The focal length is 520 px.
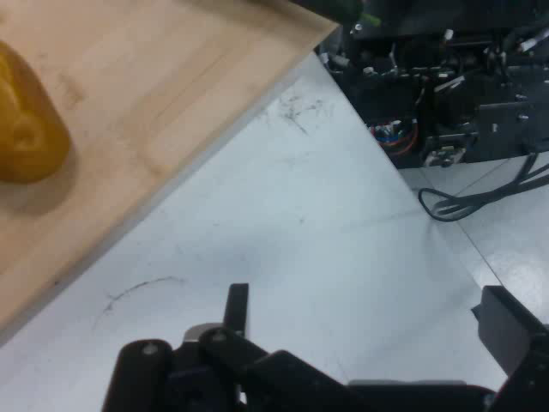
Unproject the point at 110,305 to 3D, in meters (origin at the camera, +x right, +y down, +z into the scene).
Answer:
(-0.097, 0.059, 0.307)

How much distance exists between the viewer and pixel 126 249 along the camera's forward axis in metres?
0.311

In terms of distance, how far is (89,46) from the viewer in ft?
1.073

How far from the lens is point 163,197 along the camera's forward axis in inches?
12.42

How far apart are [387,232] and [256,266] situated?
0.272 feet

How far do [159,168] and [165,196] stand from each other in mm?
18

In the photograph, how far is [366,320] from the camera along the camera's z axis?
1.017 ft

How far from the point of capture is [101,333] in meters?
0.305

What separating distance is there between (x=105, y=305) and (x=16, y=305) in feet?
0.168

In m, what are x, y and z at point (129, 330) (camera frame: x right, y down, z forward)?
(-0.085, 0.073, 0.306)

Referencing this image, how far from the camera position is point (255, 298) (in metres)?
0.308

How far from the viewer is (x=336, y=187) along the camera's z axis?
1.054 feet

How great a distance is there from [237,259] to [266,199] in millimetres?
41

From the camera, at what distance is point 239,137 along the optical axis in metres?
0.318

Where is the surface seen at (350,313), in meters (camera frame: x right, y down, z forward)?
(0.045, 0.065, 0.310)

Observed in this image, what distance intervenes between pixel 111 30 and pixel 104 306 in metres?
0.171

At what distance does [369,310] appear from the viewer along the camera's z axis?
0.311 m

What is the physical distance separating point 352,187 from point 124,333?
0.161 meters
